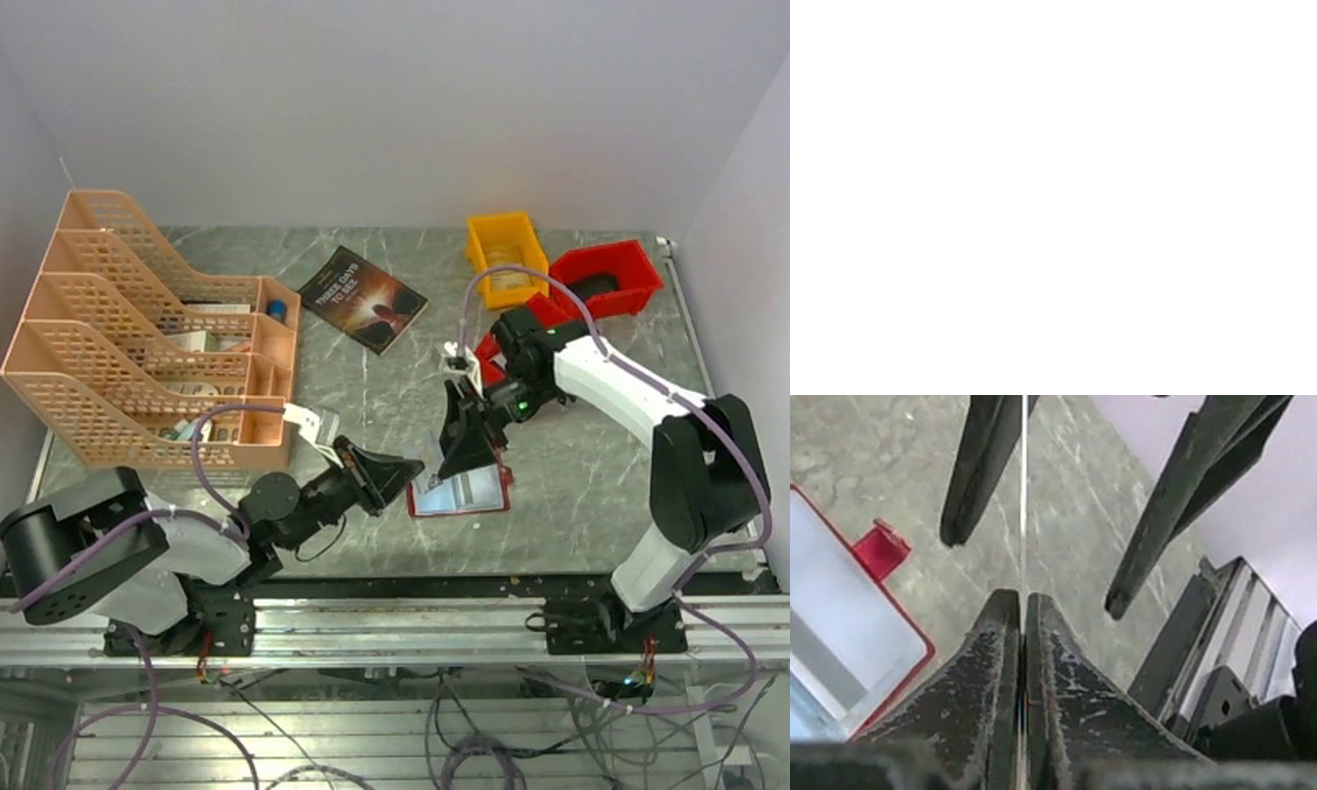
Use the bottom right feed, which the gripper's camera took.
Operator: the spot at pixel column 837, row 527 further than 20 cm from cam
Robot: Yes
Operator: Work out whether the spot at pixel column 1182, row 601 or the spot at pixel column 942, row 640 is the more distant one. Answer in a sentence.
Robot: My answer is the spot at pixel column 1182, row 601.
Operator: distance camera the spot at pixel column 1145, row 405
Answer in a sentence.
Robot: It's about 67.3 cm away.
Operator: What's the range from the camera to the spot at pixel column 1292, row 749? Tell me briefly.
Robot: 42.2 cm.
Operator: Which sits further from the lens, the spot at pixel column 1102, row 529 or the spot at pixel column 1271, row 442? Tell me briefly.
Robot: The spot at pixel column 1271, row 442, I'd say.
Operator: Between the spot at pixel column 1292, row 749 and the spot at pixel column 942, row 640, what's the distance? Tell me briefly.
Robot: Just about 20.0 cm.
